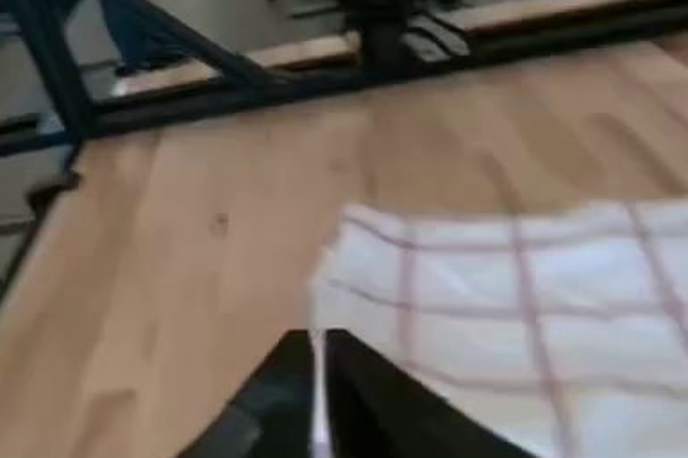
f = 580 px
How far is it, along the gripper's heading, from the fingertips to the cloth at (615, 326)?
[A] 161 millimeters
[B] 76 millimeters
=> A
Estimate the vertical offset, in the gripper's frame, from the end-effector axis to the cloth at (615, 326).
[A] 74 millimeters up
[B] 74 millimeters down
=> B
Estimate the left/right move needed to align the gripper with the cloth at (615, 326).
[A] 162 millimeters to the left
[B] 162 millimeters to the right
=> B
